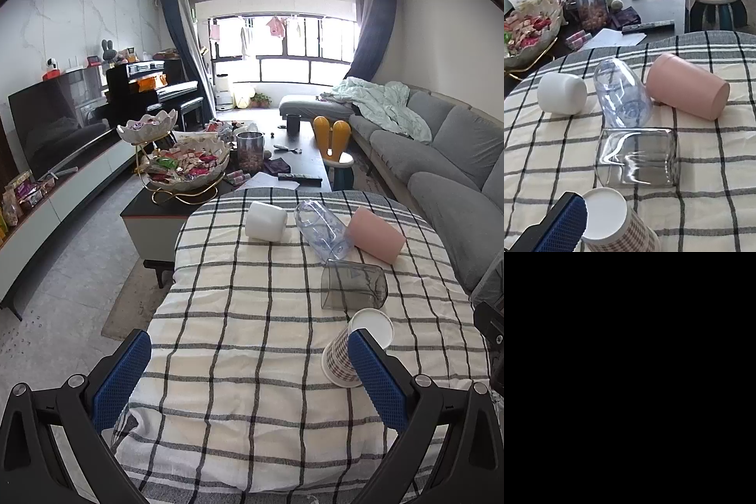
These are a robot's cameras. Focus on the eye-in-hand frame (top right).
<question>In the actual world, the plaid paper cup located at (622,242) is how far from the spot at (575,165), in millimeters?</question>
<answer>Around 191 millimeters.</answer>
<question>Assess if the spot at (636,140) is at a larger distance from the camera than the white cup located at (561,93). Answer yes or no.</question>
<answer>No.</answer>
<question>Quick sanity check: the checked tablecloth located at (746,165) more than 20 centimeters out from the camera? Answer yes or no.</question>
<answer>Yes.</answer>
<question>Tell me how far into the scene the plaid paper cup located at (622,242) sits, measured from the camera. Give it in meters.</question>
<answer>Around 0.230 meters.</answer>
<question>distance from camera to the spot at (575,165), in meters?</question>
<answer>Around 0.403 meters.</answer>
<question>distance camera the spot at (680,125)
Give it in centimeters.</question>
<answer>Around 40.9 centimeters.</answer>
